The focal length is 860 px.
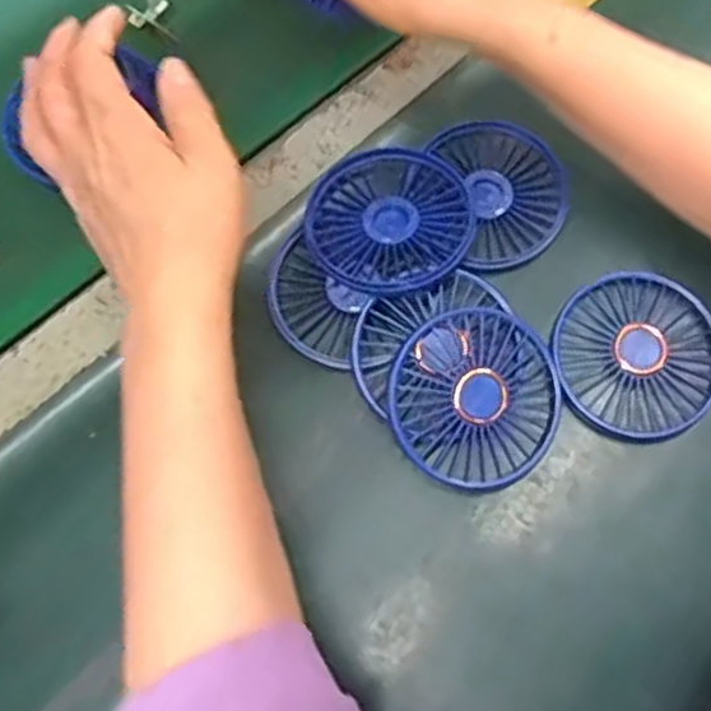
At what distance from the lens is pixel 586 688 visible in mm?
408

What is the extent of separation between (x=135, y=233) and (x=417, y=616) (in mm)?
220

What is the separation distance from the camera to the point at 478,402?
0.421 metres

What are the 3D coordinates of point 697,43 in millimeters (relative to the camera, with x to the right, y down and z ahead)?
(214, -195, 499)

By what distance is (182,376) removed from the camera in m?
0.359

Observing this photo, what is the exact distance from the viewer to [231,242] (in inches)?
15.02

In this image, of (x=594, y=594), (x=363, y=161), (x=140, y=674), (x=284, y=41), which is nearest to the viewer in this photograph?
(x=140, y=674)

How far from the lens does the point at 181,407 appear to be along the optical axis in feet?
1.169

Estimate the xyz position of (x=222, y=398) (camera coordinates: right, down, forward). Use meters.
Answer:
(-0.052, 0.015, 0.365)

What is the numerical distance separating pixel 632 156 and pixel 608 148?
0.013 metres

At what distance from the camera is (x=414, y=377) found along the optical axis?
1.384 ft

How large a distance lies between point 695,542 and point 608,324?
116mm

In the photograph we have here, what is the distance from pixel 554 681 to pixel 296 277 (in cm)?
23.4

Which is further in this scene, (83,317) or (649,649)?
(83,317)

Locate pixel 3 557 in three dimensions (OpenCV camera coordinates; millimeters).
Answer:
(-167, 94, 455)

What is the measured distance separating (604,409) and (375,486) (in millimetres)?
123

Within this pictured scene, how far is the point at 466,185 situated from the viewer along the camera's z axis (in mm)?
466

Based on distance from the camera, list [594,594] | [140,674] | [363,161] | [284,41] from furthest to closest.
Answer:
1. [284,41]
2. [363,161]
3. [594,594]
4. [140,674]

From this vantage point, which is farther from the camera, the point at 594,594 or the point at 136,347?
the point at 594,594

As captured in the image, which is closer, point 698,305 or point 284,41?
point 698,305

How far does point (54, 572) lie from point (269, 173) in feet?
0.757

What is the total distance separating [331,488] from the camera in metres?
0.442

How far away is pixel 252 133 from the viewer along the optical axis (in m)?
0.568
